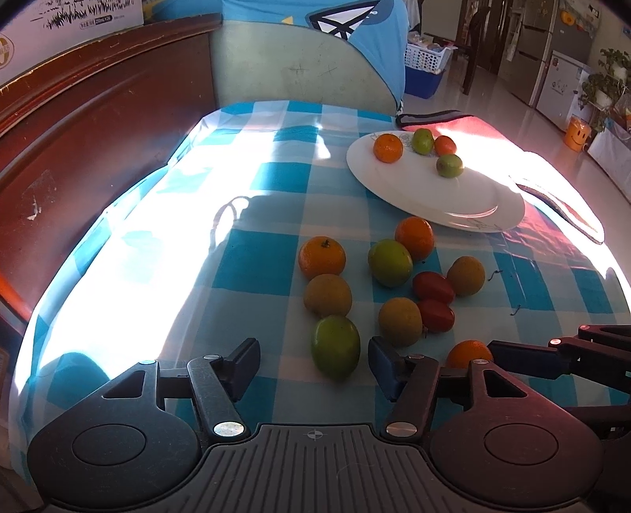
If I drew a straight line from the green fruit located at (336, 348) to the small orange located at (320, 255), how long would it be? Roughly 6.4 cm.
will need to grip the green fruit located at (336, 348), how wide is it Approximately 2.6 cm.
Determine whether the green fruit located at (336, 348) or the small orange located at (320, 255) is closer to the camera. Going with the green fruit.
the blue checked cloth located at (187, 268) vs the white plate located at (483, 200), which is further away The white plate is farther.
